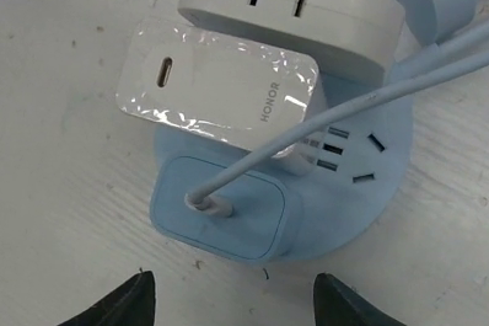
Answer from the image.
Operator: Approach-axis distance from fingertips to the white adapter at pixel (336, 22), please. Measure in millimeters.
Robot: 38 millimeters
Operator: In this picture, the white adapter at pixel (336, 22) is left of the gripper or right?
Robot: right
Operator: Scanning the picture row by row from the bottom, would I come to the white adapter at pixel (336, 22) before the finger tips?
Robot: no
